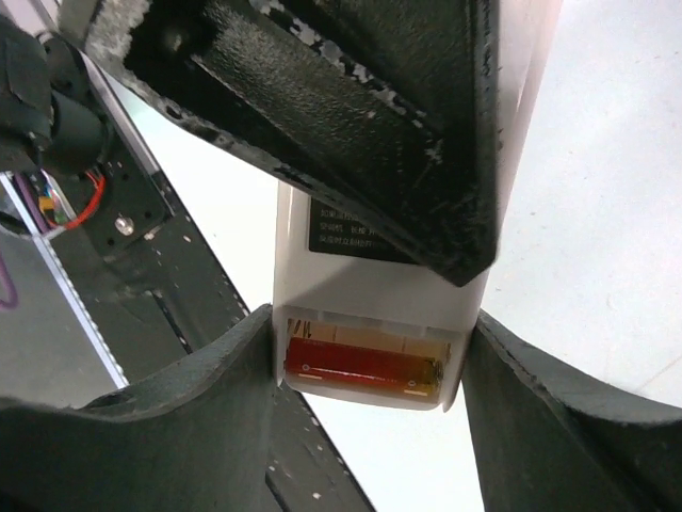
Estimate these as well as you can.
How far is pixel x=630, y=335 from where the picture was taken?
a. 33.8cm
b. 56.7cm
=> a
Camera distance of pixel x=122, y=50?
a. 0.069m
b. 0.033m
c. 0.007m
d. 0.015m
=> a
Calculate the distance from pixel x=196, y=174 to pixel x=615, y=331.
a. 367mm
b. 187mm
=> a
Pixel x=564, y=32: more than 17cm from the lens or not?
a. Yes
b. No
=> a
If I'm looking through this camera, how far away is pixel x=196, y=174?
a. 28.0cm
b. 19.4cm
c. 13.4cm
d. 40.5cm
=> d
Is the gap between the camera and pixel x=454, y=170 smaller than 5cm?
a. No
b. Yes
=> a
